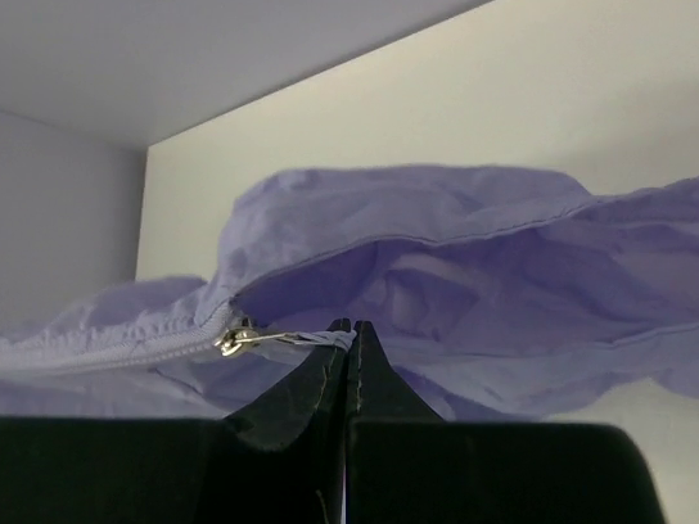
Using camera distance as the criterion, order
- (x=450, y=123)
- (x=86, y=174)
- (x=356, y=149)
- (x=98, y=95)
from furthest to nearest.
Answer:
(x=86, y=174), (x=98, y=95), (x=356, y=149), (x=450, y=123)

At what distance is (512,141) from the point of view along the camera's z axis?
429 millimetres

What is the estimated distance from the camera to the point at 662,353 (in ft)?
0.953

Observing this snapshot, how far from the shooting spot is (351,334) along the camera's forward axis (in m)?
0.127

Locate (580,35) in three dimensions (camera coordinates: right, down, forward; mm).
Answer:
(186, -183, 400)

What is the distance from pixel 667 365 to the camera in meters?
0.302

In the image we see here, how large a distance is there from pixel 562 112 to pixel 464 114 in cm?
9.3

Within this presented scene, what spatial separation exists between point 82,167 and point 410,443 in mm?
987

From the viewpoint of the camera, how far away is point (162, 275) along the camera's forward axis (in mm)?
836

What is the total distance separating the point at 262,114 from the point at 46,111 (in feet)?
1.240

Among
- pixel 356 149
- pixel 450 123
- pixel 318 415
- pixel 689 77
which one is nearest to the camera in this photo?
pixel 318 415

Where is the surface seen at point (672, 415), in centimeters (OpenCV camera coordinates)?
(21.1, 10.0, 31.8)

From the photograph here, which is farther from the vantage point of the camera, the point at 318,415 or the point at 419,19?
the point at 419,19

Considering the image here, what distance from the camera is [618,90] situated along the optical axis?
37.2 centimetres

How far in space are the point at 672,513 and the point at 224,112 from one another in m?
0.712

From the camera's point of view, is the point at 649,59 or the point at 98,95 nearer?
the point at 649,59

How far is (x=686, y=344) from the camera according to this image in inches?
11.15

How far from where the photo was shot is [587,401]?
1.115 ft

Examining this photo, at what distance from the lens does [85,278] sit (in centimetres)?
88.0

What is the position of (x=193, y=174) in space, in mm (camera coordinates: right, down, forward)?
(-244, -138, 804)

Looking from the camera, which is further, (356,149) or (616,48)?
(356,149)

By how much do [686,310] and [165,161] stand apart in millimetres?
807

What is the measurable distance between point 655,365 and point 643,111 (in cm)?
18.4
